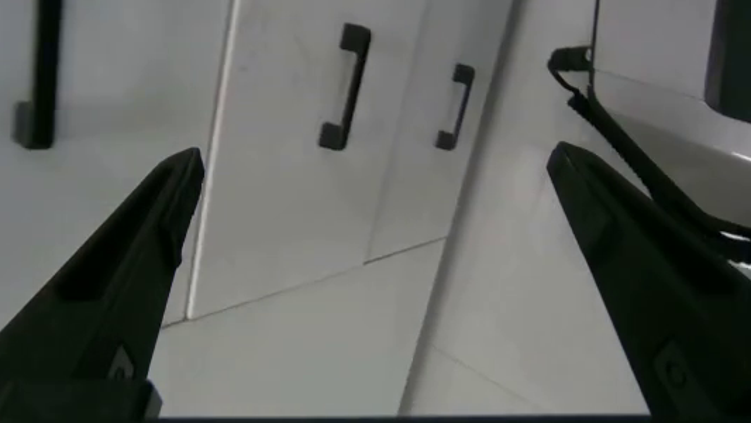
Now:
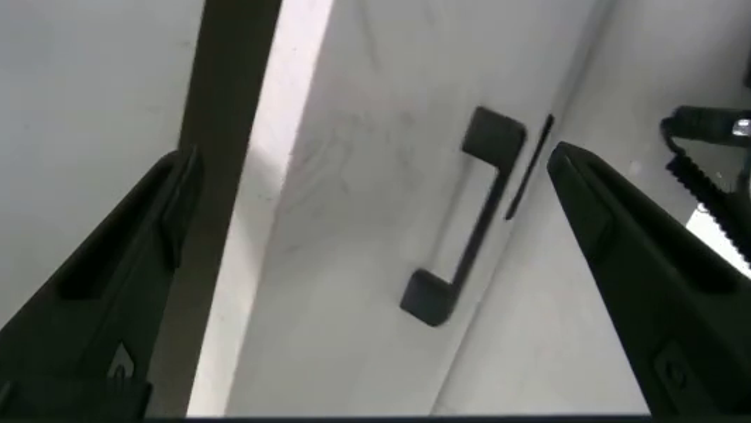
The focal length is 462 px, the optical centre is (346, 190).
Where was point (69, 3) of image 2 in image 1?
out of view
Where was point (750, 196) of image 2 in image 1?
[597, 100]
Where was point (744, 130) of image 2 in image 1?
[590, 56]
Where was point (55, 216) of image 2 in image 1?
[169, 54]
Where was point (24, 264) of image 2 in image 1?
[156, 76]
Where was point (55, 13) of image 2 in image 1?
out of view
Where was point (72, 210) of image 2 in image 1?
[176, 52]
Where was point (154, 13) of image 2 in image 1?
out of view
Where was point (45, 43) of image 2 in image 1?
out of view
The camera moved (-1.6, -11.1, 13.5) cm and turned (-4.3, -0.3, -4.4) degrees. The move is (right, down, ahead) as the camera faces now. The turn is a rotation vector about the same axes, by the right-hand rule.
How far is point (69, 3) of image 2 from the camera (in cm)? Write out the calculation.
In image 1: out of view, so can't triangulate
Depth ~ 10.3 cm
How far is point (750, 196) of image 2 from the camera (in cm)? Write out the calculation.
In image 1: (597, 100)
Lens distortion: small
With the camera's turn undone = (597, 100) rotated by (4.3, 0.3, 4.4) degrees = (612, 83)
Parallax in x = 612 - 750 = -138 px
Pixels from centre = 612 - 346 = 266 px
Depth = (focal length * move right - pixels from centre * move ahead) / parallax = (462 * (-1.6) - 266 * 13.5) / (-138) = (-739.2 - 3591) / (-138) = -4330.2 / (-138) = 31.4 cm
